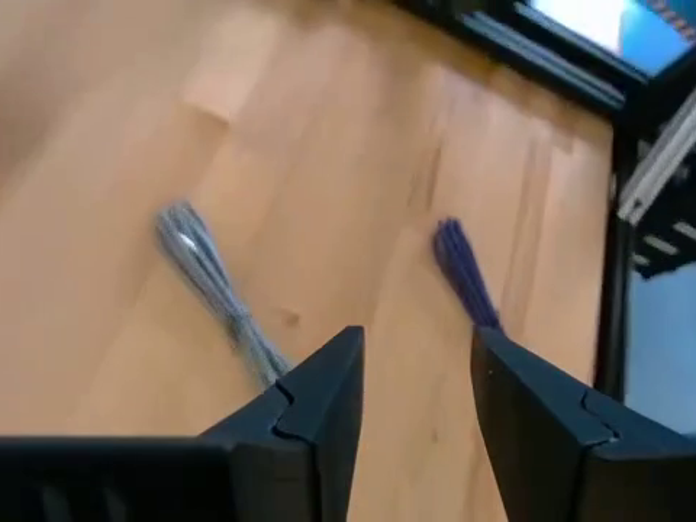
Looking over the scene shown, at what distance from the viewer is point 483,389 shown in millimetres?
94

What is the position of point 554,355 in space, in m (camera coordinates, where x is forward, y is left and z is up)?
(0.363, -0.164, -0.076)

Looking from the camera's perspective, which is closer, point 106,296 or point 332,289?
point 106,296

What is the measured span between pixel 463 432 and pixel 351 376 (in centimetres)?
27.0

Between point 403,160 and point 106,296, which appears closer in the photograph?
point 106,296

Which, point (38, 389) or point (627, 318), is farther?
point (627, 318)

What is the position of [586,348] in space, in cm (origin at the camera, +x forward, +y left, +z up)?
(37.5, -19.7, -7.2)

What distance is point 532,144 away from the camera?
1.417ft

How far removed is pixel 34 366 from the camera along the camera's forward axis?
263mm

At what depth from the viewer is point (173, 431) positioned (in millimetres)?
271

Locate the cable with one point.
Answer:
(218, 290)

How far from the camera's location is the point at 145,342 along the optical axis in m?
0.283

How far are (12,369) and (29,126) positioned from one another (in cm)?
15.2

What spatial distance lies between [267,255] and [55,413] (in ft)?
0.487

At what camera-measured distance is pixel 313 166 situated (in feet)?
1.169

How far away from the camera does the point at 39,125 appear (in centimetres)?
30.8

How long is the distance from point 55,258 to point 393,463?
0.793 feet

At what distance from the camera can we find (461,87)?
0.428 metres
